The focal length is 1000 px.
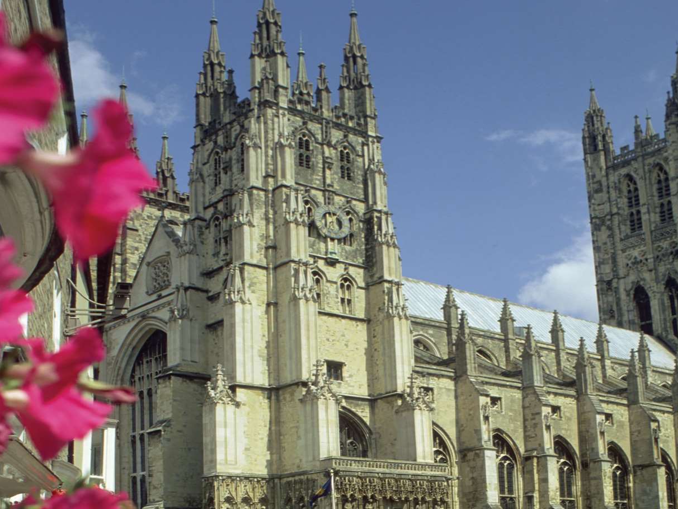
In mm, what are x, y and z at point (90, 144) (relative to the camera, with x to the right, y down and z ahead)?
(-480, -213, 1926)

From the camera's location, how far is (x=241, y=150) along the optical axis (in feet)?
131

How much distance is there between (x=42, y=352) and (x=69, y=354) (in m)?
0.24

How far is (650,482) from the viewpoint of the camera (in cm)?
4862

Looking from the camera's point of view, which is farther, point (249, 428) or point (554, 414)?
point (554, 414)

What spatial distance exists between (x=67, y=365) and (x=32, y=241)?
664cm

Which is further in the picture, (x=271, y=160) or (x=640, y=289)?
(x=640, y=289)

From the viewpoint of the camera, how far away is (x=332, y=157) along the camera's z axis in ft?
136

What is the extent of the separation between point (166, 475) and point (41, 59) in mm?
35477

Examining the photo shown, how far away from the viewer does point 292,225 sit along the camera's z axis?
1479 inches

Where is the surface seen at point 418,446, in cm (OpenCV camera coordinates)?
(289, 696, 3642)

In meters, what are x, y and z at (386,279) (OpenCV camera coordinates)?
(1.86, 0.99, 39.44)

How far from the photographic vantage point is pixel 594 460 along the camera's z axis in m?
46.0

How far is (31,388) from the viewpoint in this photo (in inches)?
88.3

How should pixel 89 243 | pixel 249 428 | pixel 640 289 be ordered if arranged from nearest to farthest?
pixel 89 243
pixel 249 428
pixel 640 289

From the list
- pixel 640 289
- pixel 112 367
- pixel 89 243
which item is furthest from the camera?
pixel 640 289

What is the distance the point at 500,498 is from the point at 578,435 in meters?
6.48

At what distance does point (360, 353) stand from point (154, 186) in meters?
36.7

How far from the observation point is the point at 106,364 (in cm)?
4299

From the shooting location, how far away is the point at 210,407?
112ft

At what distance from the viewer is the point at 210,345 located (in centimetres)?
3810

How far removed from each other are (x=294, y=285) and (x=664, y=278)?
42188 millimetres

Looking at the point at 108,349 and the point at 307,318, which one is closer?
the point at 307,318
